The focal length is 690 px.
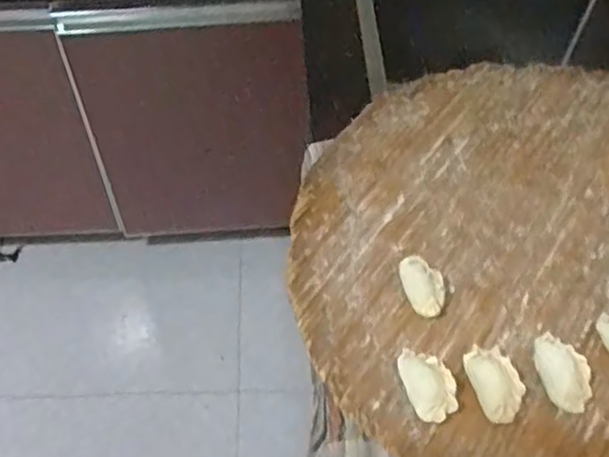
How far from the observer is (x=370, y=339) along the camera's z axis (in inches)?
21.35

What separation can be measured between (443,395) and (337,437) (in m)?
0.154

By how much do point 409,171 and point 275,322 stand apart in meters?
0.939

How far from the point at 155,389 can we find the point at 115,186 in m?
0.467

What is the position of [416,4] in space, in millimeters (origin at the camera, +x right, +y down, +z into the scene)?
(172, -343, 1072)

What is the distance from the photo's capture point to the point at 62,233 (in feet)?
5.425

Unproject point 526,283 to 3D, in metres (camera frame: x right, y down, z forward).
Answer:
(0.183, 0.045, 0.581)

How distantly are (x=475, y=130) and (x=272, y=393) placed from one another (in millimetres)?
949

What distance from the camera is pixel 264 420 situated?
4.816 ft

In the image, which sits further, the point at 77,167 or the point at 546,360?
the point at 77,167

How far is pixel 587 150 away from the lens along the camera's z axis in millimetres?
675

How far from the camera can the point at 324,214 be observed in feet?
2.037

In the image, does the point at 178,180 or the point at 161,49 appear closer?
the point at 161,49

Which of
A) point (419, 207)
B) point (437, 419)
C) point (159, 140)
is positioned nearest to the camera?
point (437, 419)

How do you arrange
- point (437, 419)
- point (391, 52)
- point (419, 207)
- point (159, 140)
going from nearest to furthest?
point (437, 419) → point (419, 207) → point (391, 52) → point (159, 140)

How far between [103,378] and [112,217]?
388mm

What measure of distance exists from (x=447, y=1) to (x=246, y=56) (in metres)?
0.376

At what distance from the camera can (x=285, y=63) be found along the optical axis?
51.21 inches

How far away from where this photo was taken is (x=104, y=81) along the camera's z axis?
4.222ft

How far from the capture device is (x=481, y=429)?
0.504m

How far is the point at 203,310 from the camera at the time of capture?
159.4 cm

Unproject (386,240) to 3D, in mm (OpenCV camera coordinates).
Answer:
(71, 10, 609)

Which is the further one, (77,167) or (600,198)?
(77,167)
